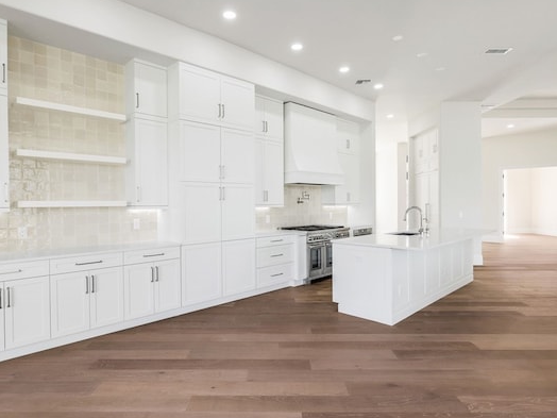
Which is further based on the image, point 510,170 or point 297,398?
point 510,170

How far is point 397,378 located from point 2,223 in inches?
142

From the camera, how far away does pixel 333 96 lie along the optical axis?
6.24 m

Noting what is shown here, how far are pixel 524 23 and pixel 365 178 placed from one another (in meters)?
3.64

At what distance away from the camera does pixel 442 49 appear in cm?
480

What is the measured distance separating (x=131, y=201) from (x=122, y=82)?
1.39 meters

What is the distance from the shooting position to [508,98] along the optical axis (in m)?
7.24

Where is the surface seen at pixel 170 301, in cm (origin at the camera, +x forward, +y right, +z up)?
(398, -119, -101)

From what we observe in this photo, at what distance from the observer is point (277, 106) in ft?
18.5

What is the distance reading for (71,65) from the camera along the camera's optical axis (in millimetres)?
3777

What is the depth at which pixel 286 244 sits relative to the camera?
5469mm

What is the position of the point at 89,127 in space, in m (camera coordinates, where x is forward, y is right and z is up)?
(3.88, -2.02, 0.88)

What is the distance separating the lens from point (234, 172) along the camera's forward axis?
4718mm

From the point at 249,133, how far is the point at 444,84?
11.9ft

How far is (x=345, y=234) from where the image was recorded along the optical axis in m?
6.44

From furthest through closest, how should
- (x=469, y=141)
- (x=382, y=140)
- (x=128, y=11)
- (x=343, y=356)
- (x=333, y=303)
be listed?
(x=382, y=140), (x=469, y=141), (x=333, y=303), (x=128, y=11), (x=343, y=356)

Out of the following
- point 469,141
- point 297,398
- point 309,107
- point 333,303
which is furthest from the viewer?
point 469,141

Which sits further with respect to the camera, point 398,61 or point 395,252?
point 398,61

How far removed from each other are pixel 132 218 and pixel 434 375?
3380 millimetres

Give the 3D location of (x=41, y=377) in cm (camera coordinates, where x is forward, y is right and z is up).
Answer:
(265, -175, -124)

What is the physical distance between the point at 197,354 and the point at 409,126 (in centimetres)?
784

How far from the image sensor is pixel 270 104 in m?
5.53

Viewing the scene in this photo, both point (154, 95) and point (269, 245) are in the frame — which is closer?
point (154, 95)
